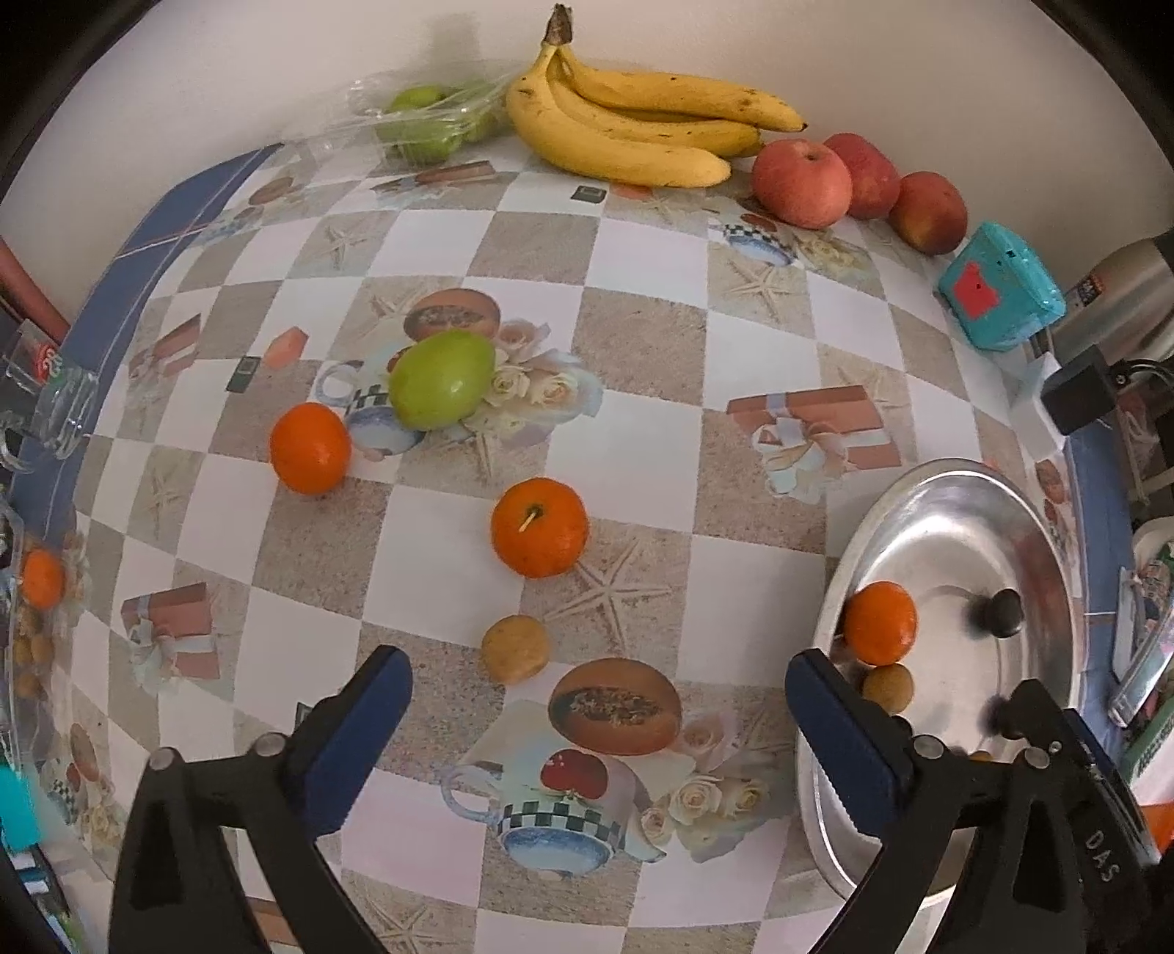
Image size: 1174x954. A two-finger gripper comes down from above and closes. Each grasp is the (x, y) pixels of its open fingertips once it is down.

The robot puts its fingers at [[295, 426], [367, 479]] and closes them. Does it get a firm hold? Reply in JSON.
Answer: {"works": true}

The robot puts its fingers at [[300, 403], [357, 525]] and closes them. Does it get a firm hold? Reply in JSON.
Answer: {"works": true}

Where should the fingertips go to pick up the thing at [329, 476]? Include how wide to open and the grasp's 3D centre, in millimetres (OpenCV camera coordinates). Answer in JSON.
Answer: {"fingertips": [[287, 514], [361, 408]], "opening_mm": 60, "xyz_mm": [-124, -26, 179]}

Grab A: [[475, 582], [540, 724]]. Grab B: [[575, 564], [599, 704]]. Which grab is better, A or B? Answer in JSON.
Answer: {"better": "A", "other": "misses"}

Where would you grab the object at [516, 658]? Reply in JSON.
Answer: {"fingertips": [[438, 648], [599, 645]]}

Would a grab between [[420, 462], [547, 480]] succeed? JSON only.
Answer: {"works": false, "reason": "finger_hits_object"}

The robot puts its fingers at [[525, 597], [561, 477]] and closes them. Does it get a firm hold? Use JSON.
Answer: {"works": true}

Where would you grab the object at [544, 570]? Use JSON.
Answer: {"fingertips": [[470, 553], [612, 516]]}

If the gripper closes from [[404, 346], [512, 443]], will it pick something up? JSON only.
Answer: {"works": true}

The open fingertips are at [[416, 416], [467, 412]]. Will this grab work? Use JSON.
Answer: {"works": false, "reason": "too_narrow"}

